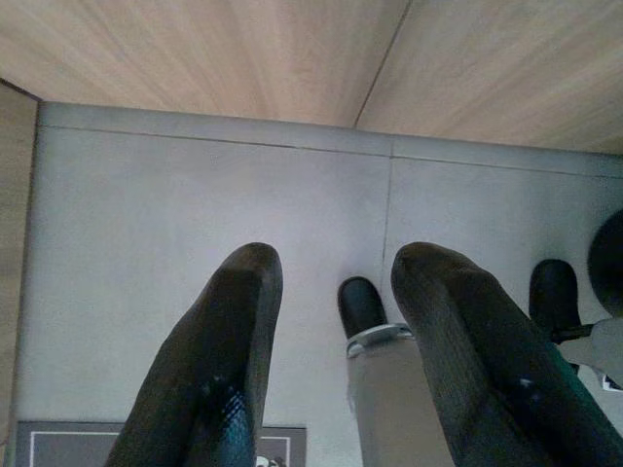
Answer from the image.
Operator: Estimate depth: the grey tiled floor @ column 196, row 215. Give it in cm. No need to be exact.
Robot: 67
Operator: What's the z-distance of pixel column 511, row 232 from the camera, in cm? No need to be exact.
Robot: 67
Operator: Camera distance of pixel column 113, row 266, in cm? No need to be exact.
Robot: 66
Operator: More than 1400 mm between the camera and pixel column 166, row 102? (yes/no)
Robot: no
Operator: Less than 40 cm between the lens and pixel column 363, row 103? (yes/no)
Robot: no
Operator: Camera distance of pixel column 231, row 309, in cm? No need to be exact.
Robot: 7
